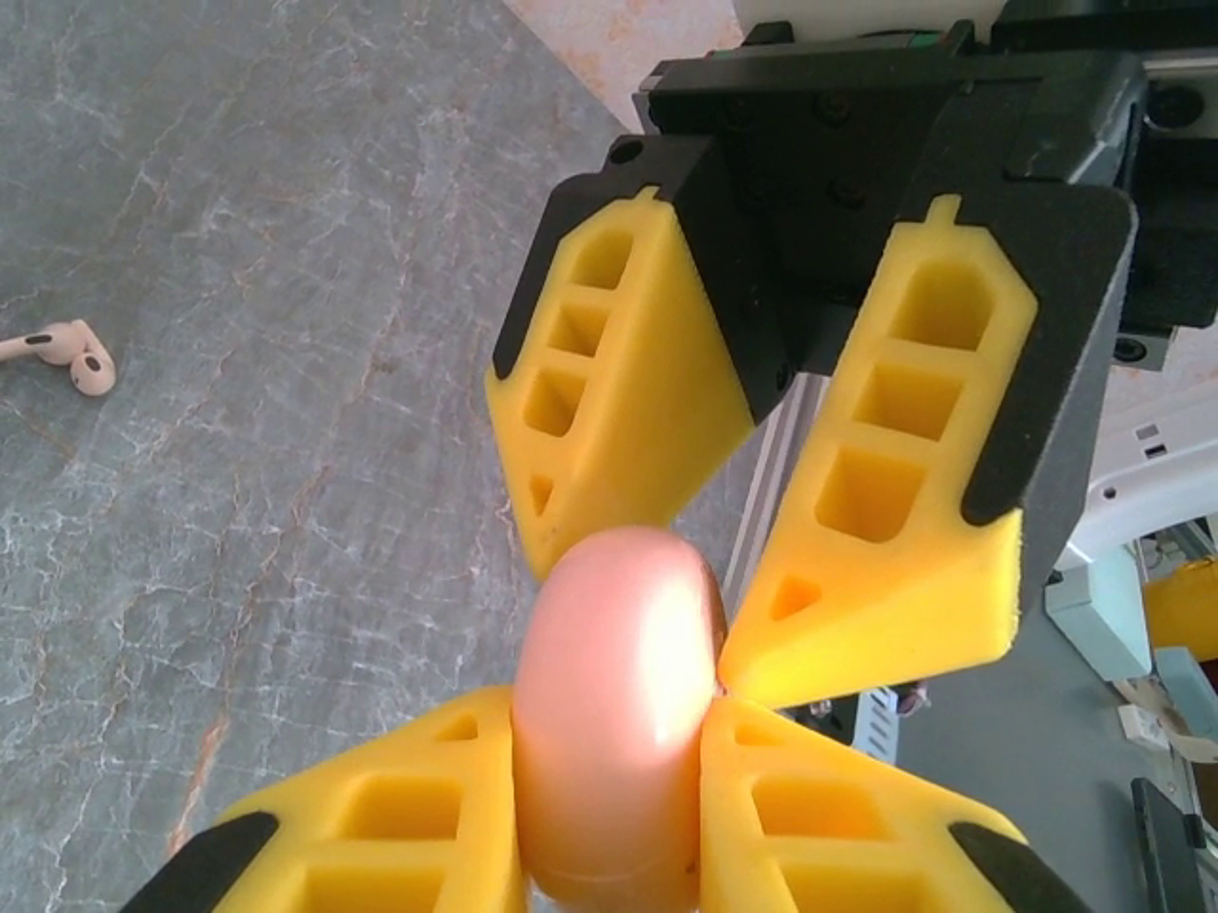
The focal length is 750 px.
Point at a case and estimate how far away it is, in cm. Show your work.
Location: (613, 723)
Opposite edges: (512, 710), (700, 728)
Span in the image = sqrt((700 - 512)^2 + (728 - 710)^2) = 189 px
Physical span ≈ 2.0 cm
Distance = focal length * physical span / span in the image = 750 * 2.0 / 189 = 7.9 cm
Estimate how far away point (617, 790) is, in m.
0.074
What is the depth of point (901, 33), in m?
0.119
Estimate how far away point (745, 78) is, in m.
0.120
